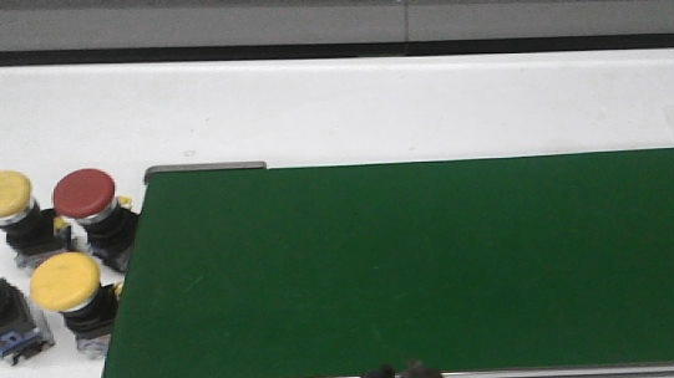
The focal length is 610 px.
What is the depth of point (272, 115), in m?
0.518
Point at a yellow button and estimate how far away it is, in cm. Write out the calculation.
Pixel: (65, 280)
Opposite edges: (31, 281), (99, 281)
Size in pixels = 99 - 31 = 68 px
Actual size: about 3.7 cm
Distance from the camera = focal length * actual size / size in pixels = 610 * 3.7 / 68 = 33.2 cm
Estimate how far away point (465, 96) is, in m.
0.524
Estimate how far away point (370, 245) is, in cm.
35.9
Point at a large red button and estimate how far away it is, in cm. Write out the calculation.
Pixel: (84, 192)
Opposite edges: (54, 193), (113, 193)
Size in pixels = 113 - 54 = 59 px
Actual size: about 3.6 cm
Distance from the camera = focal length * actual size / size in pixels = 610 * 3.6 / 59 = 37.2 cm
